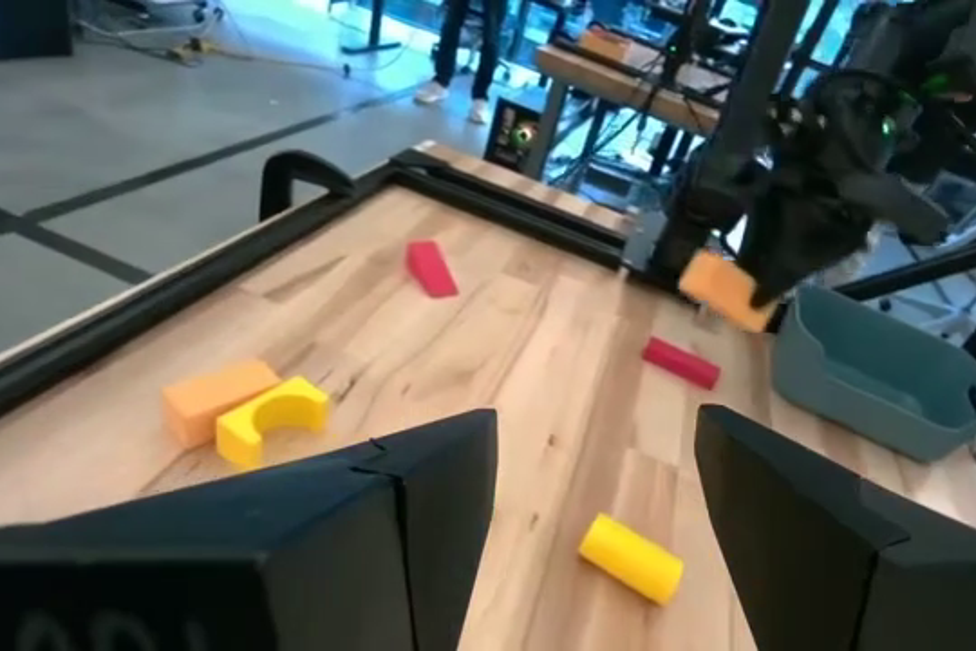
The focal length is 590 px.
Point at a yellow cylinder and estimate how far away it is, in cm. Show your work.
Pixel: (629, 557)
Edge pixels: (588, 533), (676, 586)
Apparent size = sqrt((676 - 588)^2 + (586 - 533)^2) = 103 px
Physical size: about 6.1 cm
Depth = focal length * physical size / apparent size = 590 * 6.1 / 103 = 34.9 cm
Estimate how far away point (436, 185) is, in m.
0.753
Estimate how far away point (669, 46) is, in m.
2.147
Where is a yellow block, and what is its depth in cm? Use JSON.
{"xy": [291, 405], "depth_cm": 38.1}
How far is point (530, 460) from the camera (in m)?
0.434
